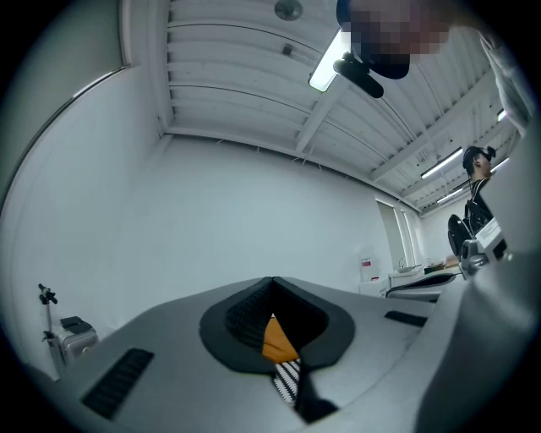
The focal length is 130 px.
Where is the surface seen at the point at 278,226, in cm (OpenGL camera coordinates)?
(8.3, -10.2, -137.8)

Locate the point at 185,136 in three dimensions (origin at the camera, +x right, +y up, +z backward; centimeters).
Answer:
(-120.3, 113.6, -143.3)

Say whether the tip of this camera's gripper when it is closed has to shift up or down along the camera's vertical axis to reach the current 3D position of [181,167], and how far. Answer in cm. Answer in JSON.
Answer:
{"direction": "up", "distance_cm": 62.6}

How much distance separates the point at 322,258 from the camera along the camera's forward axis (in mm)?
1400

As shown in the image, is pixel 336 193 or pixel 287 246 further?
pixel 336 193

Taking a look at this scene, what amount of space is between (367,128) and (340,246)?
175.2 centimetres

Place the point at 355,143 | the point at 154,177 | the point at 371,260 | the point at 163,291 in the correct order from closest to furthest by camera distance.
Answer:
1. the point at 163,291
2. the point at 154,177
3. the point at 371,260
4. the point at 355,143

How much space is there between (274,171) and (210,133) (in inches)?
38.22

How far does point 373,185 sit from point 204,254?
3.23 m

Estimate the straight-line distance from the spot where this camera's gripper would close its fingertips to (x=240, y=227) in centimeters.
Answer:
117.6

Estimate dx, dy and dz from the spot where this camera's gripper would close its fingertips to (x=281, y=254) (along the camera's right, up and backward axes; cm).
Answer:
(10.5, -32.8, -116.2)

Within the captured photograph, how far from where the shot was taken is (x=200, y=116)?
4.184ft

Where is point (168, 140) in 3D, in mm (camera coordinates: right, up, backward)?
(-1362, 1017, -1286)

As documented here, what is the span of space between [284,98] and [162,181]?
1656mm

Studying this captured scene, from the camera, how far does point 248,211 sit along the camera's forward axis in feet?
4.37

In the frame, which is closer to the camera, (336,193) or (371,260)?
(371,260)

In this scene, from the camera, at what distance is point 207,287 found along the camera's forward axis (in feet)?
3.12

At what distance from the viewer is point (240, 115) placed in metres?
1.33

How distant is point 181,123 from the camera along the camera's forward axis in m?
1.26

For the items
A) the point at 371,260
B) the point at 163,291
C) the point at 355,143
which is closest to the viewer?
the point at 163,291

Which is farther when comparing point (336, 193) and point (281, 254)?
point (336, 193)

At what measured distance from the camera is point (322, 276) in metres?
1.31

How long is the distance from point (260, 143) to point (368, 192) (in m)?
2.41

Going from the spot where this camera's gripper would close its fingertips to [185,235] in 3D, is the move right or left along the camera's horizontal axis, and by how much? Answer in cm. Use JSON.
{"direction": "left", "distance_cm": 79.4}

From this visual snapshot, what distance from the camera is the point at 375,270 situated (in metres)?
1.29

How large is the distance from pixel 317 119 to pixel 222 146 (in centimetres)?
124.8

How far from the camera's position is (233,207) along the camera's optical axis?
129.7 cm
